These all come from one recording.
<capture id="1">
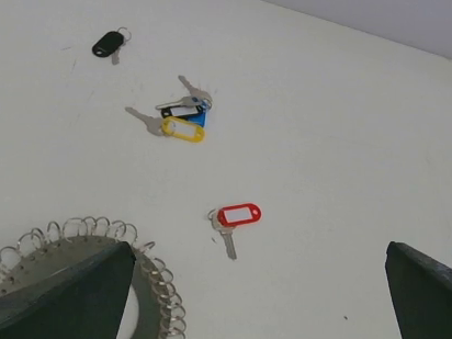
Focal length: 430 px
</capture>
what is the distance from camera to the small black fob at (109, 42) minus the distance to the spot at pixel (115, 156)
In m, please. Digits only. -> 0.08
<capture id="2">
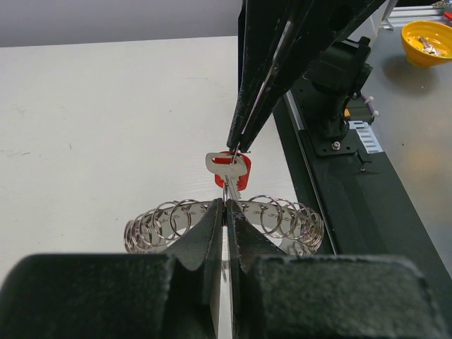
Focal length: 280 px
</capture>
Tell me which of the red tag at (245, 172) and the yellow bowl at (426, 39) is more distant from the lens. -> yellow bowl
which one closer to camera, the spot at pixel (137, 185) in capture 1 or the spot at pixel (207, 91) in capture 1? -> spot at pixel (137, 185) in capture 1
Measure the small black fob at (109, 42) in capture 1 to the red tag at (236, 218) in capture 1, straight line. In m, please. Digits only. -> 0.27
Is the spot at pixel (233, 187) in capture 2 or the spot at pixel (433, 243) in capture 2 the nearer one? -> spot at pixel (233, 187) in capture 2
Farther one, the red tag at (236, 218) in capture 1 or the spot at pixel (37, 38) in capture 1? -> spot at pixel (37, 38) in capture 1
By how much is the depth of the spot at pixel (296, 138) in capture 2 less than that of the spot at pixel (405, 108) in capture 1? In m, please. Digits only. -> 0.15
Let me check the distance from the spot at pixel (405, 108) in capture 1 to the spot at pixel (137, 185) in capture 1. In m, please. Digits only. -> 0.42
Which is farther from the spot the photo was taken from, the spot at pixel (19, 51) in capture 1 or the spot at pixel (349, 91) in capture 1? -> spot at pixel (349, 91) in capture 1
